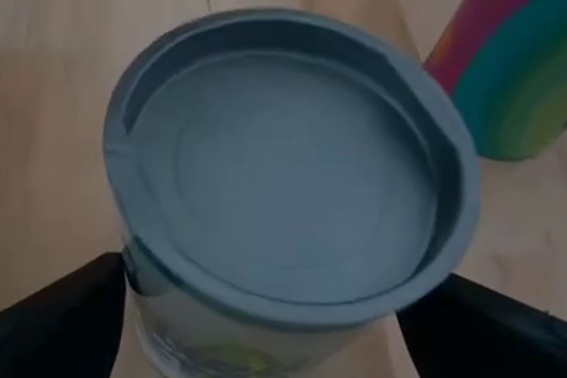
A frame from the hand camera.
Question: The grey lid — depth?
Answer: 8.4 centimetres.

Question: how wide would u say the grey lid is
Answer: 6.1 centimetres.

